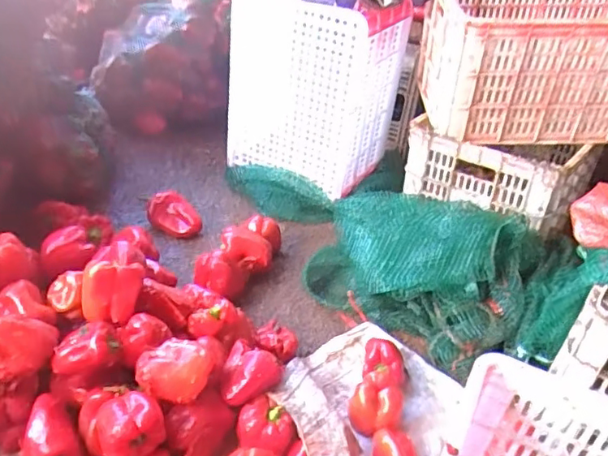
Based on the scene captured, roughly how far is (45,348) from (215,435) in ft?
0.924

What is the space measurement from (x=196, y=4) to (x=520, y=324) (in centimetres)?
124.9

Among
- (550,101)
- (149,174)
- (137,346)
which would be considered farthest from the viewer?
(149,174)

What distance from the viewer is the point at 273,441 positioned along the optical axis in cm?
84.2

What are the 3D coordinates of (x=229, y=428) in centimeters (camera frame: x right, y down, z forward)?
(-11.5, 31.0, 89.4)

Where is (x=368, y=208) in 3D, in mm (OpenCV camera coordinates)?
(136, -40, 1210)

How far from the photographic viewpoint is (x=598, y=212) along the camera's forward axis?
3.368ft

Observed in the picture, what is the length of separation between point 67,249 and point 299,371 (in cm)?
46.3

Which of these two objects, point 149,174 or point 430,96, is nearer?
point 430,96

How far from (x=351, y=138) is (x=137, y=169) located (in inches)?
22.58

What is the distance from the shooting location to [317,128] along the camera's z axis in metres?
1.410

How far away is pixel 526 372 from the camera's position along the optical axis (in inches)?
28.45

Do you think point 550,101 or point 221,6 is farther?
point 221,6

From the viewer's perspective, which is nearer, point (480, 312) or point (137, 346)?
point (137, 346)

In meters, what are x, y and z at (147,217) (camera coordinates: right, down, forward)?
(-0.363, -0.025, 1.343)

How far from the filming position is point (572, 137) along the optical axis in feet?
4.290

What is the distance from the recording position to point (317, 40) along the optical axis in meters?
1.314

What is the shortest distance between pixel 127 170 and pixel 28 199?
0.314m

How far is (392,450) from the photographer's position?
0.861 meters

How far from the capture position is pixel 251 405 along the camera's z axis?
882 mm

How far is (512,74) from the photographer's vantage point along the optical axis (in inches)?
46.89

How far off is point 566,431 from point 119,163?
1252 mm

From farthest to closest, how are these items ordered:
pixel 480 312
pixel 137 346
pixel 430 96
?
pixel 430 96 > pixel 480 312 > pixel 137 346
